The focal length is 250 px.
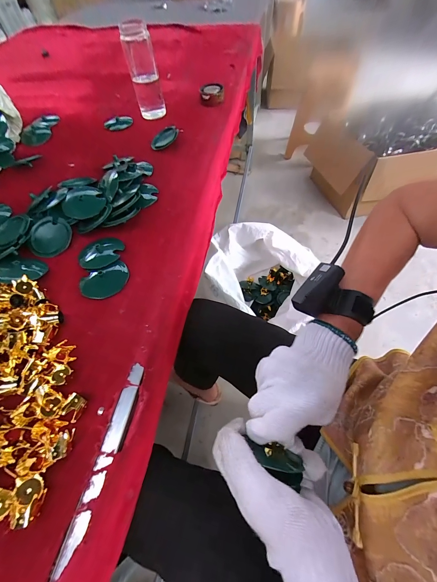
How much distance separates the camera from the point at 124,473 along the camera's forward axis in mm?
275

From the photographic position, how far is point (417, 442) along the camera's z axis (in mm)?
213

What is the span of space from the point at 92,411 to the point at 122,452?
0.058 metres

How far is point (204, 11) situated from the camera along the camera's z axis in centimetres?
121.0

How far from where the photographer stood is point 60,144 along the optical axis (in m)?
0.632

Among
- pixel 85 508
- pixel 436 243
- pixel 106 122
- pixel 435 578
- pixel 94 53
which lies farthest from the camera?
pixel 94 53

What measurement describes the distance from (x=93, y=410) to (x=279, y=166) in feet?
6.604

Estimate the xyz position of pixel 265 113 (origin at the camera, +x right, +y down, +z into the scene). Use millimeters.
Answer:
(405, -1521, 2117)

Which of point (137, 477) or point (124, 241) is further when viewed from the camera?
point (124, 241)

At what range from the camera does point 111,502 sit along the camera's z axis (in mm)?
260

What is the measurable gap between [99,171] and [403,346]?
131.0 cm

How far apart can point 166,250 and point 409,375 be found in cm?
36.5

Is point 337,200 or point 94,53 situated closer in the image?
point 94,53

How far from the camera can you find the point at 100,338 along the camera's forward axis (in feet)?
1.130

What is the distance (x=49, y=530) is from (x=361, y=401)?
392 millimetres

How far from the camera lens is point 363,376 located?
0.375 metres

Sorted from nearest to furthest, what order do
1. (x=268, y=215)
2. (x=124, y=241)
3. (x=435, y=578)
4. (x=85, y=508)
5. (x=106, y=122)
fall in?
(x=435, y=578) < (x=85, y=508) < (x=124, y=241) < (x=106, y=122) < (x=268, y=215)

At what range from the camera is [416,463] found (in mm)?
209

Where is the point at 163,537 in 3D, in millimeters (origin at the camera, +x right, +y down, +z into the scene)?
(-68, 304, 306)

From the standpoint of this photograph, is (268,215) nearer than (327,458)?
No

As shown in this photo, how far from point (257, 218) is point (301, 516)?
1594 mm

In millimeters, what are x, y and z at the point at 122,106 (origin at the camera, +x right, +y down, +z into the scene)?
(-258, -498, 669)

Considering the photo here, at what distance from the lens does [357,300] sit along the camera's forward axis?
300 millimetres
